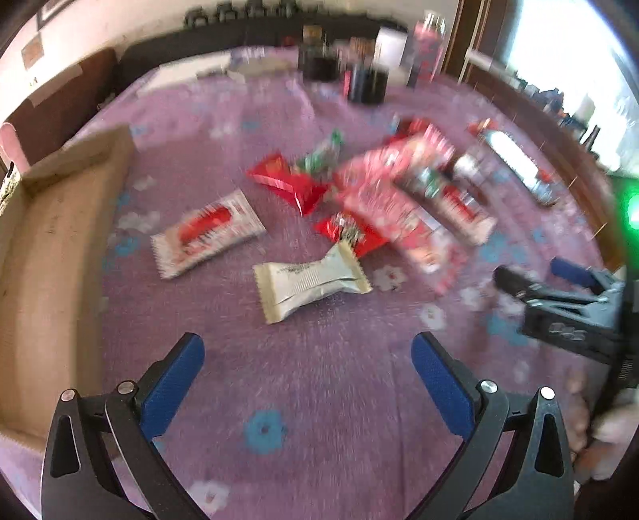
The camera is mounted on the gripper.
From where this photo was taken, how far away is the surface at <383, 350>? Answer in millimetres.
122 mm.
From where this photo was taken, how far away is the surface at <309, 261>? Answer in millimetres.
147 mm.
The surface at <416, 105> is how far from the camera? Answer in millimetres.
283 mm.
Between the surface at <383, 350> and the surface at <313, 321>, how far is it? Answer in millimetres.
41 mm.
